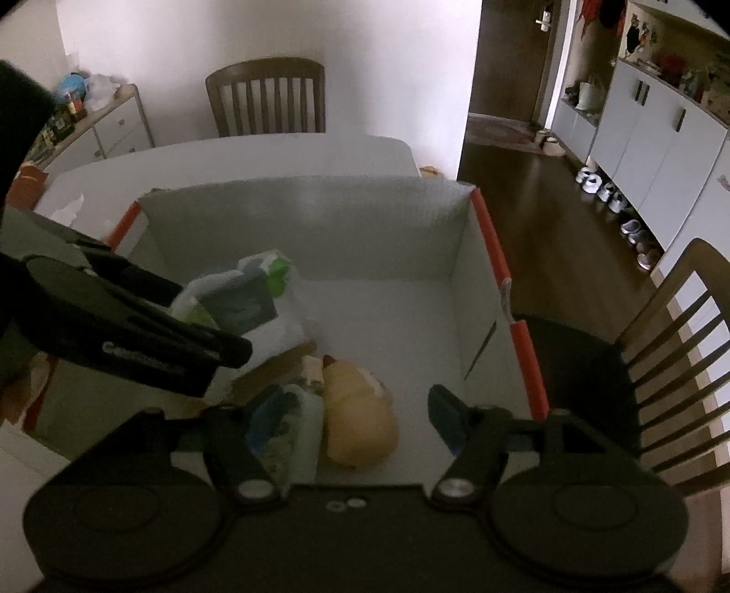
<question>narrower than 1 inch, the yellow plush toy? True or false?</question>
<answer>false</answer>
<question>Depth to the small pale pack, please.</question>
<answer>7.3 inches</answer>
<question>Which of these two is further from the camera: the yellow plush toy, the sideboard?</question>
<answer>the sideboard</answer>
